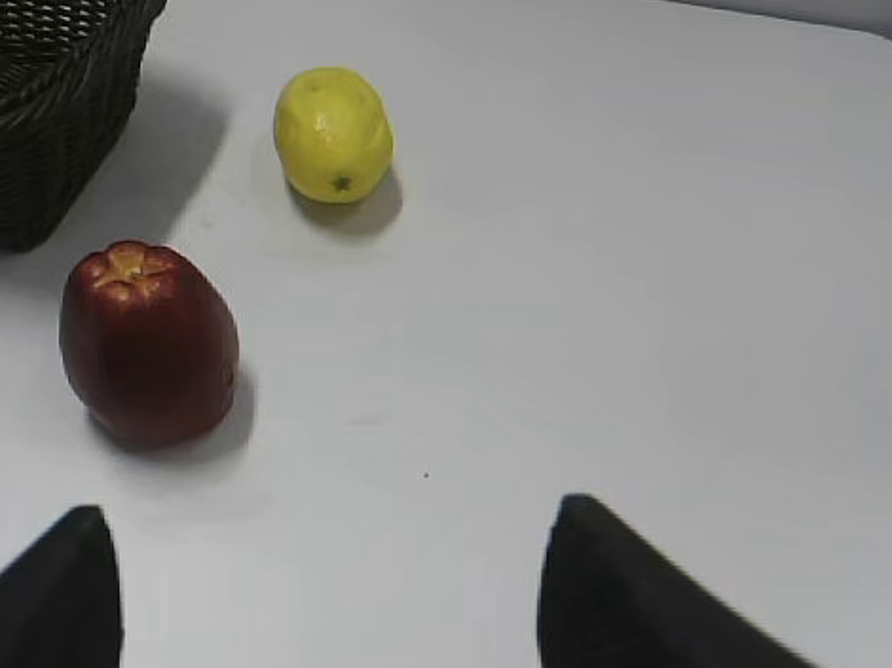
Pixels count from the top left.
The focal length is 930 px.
The apple at pixel column 148, row 344 — depth, in cm? Digits only.
36.7

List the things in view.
Red fruit, yellow fruit, dark woven basket, black gripper fingers, white surface.

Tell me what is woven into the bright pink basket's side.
The basket isn't pink; it's dark, nearly black.

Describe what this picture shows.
A dark red apple-like fruit and a yellow lemon-like fruit sit on a white surface near a dark woven basket, with two black gripper fingers at the bottom edge.

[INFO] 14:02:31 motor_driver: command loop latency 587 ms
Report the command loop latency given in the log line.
587 ms

how much left or right till im lined up with the apple at pixel column 148, row 344
In cm, please.
left 7.0

